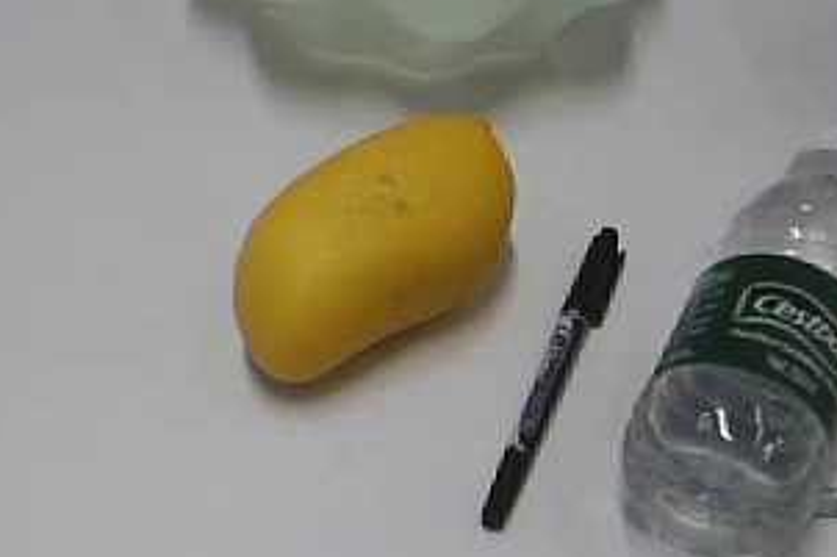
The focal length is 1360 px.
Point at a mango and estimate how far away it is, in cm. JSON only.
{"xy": [389, 234], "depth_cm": 44.0}
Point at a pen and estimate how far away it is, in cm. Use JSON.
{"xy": [586, 308], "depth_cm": 47.8}
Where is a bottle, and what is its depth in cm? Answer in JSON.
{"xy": [738, 411], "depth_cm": 39.2}
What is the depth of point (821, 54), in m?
0.596
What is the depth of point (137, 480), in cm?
43.5
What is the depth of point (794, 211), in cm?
44.9
